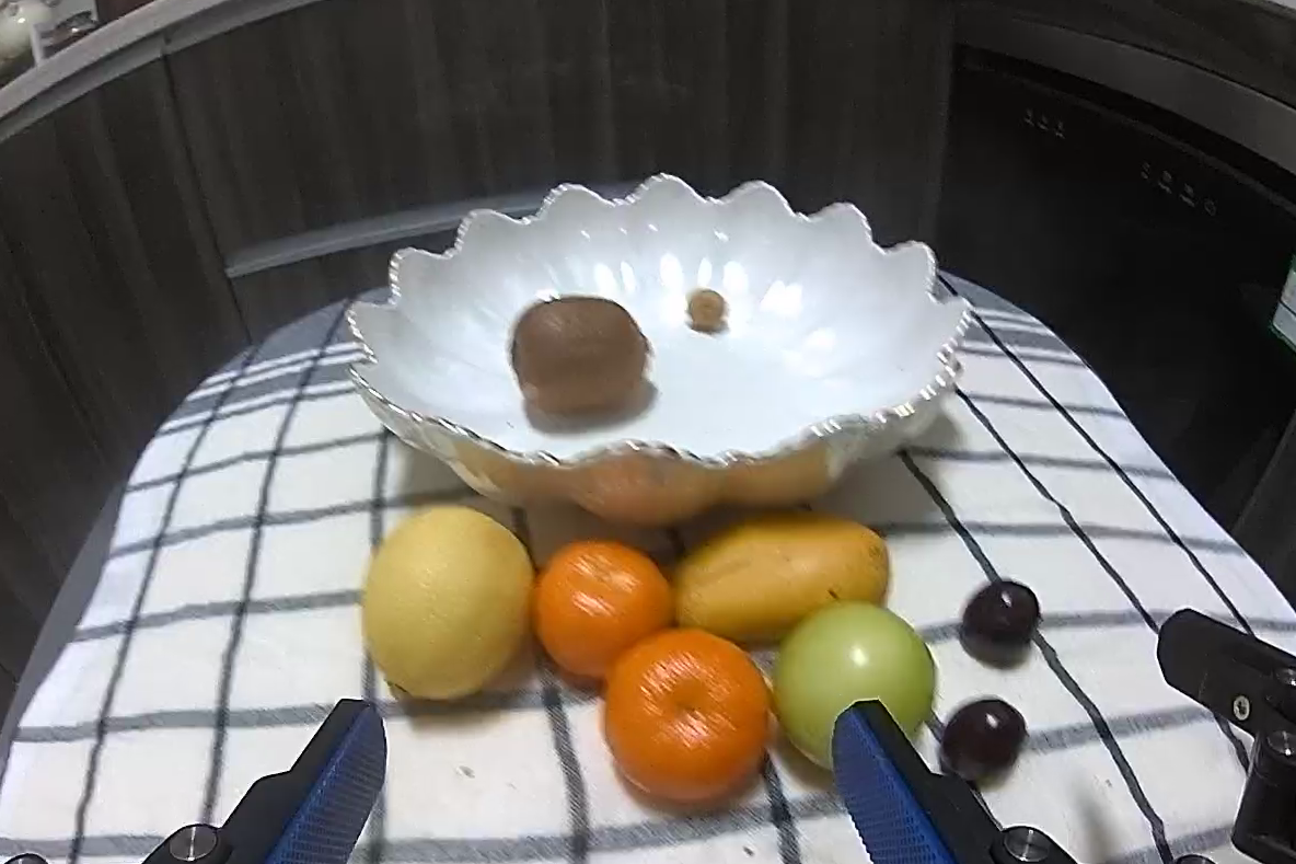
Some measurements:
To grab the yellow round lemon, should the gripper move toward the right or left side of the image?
left
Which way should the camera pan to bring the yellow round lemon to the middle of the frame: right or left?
left
